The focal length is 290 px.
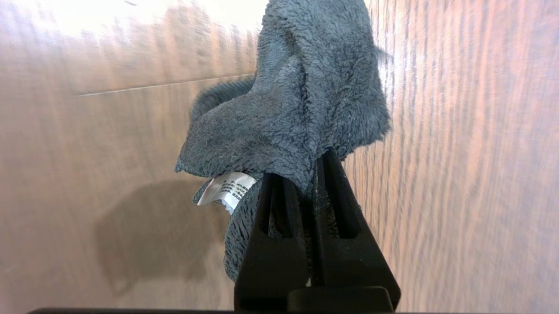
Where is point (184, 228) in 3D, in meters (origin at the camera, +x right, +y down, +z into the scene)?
(-0.076, 0.056, 0.228)

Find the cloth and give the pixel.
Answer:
[294, 103]

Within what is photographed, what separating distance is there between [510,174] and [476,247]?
2.88 inches

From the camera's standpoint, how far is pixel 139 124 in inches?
7.91

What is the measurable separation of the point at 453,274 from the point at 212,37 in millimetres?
296

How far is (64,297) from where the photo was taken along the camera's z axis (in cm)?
23.7

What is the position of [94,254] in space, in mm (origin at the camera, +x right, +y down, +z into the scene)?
(-149, 78, 227)

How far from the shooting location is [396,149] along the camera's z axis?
0.752 ft

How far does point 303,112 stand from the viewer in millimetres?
113

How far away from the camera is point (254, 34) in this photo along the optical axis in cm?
19.1

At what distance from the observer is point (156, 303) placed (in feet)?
0.81

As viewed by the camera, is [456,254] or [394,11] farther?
[456,254]

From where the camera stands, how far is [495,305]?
0.29m

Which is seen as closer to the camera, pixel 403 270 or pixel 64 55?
pixel 64 55

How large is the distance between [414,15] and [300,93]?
0.458 ft

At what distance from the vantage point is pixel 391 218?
0.812 feet

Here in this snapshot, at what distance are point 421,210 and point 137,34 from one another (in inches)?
10.06
